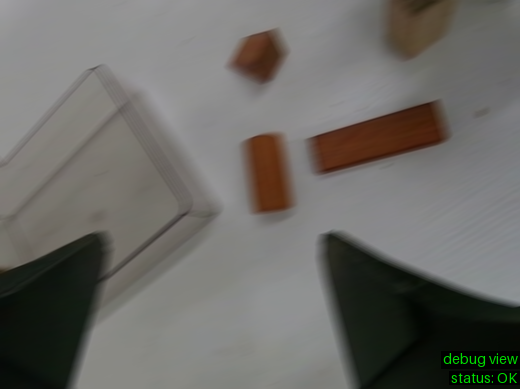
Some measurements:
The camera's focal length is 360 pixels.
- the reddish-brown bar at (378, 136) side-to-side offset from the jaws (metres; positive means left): -0.117
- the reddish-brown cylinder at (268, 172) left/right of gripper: right
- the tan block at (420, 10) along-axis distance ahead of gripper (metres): 0.143
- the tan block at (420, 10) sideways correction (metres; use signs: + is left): -0.124
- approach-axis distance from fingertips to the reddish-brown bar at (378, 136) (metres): 0.119
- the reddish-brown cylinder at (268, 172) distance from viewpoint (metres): 0.281
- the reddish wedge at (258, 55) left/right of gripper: right
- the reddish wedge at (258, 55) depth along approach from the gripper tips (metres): 0.180
